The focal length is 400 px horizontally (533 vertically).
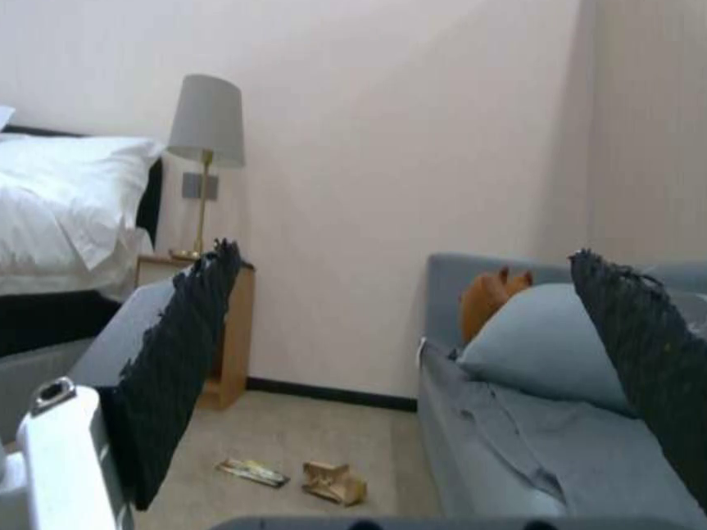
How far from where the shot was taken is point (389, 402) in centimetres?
192.7

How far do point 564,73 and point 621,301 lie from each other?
86.62 inches

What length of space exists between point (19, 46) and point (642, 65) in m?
2.915

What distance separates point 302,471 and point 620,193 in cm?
154.0

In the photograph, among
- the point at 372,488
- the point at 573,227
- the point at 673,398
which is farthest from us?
the point at 573,227

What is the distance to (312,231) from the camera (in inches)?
78.00

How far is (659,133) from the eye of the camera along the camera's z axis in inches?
56.44

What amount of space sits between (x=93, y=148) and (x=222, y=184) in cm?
55.0

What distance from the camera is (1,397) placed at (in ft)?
3.756

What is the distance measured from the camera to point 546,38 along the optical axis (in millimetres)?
1936

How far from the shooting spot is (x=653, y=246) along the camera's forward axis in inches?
56.43

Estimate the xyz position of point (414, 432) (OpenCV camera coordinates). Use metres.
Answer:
(0.259, 0.527, 1.663)

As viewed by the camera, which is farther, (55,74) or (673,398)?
(55,74)

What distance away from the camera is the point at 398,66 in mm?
1973

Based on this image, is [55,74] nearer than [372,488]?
No

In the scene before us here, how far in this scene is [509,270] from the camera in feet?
5.832

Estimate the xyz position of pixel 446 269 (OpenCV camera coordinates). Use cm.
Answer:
(42.8, 1.4, 180.7)

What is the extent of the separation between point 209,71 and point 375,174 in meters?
0.929

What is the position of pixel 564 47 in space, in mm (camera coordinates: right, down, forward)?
(1058, -815, 1929)

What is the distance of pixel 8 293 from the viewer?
1.137 m

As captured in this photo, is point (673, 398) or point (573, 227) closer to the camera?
point (673, 398)

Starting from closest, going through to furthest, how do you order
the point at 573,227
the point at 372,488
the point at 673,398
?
the point at 673,398, the point at 372,488, the point at 573,227

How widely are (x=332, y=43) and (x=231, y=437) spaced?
1.451 metres
